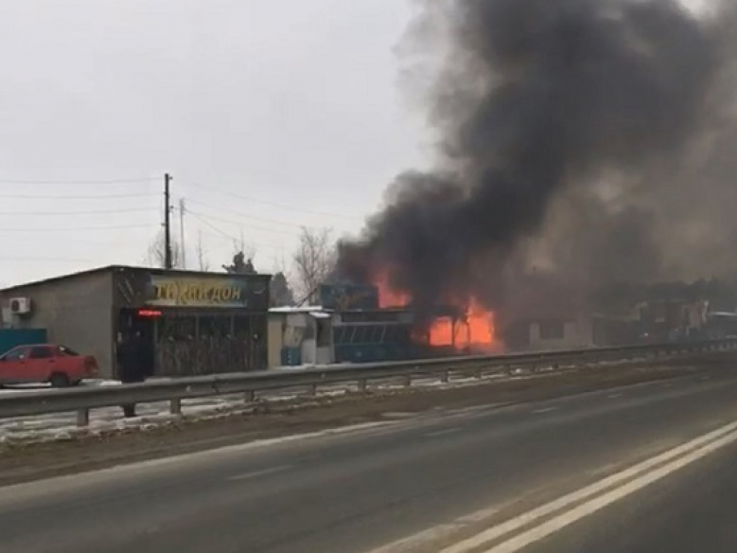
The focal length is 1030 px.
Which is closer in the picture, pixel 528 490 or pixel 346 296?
pixel 528 490

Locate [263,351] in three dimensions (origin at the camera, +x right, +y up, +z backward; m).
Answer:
(-3.89, -2.79, -38.26)

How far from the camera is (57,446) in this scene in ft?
46.8

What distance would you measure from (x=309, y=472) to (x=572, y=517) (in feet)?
12.4

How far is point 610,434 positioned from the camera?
14.3 m

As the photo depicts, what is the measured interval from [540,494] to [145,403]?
12.9 m

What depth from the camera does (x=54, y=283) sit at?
115ft

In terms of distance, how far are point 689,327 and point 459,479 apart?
228 ft

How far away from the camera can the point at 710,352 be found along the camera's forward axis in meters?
50.6

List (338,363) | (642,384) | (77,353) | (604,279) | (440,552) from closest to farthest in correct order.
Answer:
1. (440,552)
2. (642,384)
3. (77,353)
4. (338,363)
5. (604,279)

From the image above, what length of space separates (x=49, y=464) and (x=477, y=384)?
665 inches

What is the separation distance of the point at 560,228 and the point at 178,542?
132ft

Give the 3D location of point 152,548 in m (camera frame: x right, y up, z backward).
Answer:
(-1.45, -1.83, -6.94)

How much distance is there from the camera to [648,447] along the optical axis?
1257 cm

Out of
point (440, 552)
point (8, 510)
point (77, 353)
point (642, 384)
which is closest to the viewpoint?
point (440, 552)

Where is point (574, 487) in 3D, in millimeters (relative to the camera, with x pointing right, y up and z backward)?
(1885, -1924, -9427)

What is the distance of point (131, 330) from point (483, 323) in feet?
64.9

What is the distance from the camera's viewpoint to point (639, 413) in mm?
17775

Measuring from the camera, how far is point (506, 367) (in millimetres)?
32182

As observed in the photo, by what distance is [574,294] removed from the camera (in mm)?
55641

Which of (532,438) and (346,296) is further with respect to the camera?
(346,296)

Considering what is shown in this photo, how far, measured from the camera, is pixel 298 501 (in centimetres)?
894

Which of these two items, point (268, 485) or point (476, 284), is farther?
point (476, 284)
